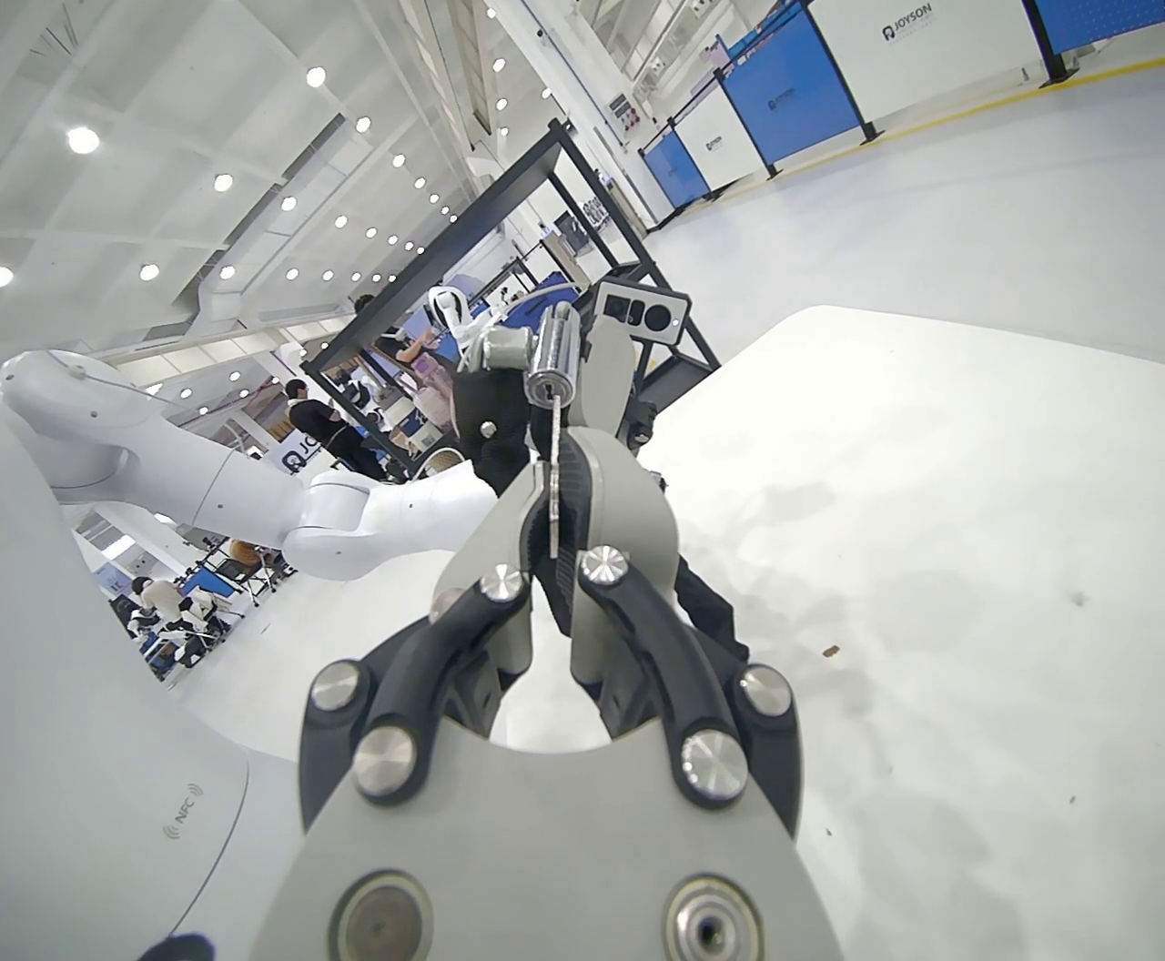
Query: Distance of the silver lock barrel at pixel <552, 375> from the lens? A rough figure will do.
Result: 15 cm.
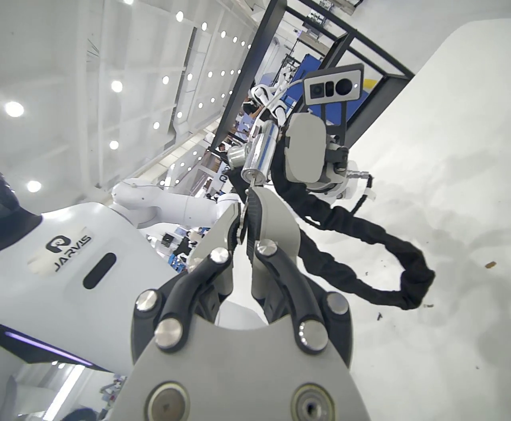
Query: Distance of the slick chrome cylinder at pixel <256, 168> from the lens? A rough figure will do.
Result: 12 cm.
